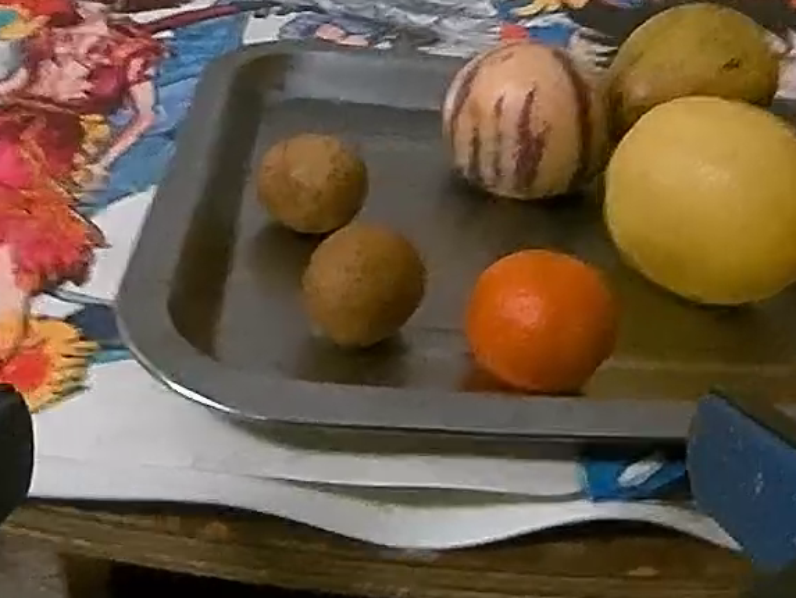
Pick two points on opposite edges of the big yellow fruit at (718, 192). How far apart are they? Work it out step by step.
Actual span ≈ 5.4 cm
Edges: (718, 99), (718, 305)
Span in pixels = 305 - 99 = 206 px
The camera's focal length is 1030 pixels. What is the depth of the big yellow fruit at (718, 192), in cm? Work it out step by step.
Depth = focal length * actual span / span in pixels = 1030 * 5.4 / 206 = 27.0 cm
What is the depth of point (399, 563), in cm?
19.7
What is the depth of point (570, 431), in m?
0.198
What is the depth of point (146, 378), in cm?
22.5
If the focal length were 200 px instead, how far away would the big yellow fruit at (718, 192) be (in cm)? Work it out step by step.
Depth = focal length * actual span / span in pixels = 200 * 5.4 / 206 = 5.2 cm
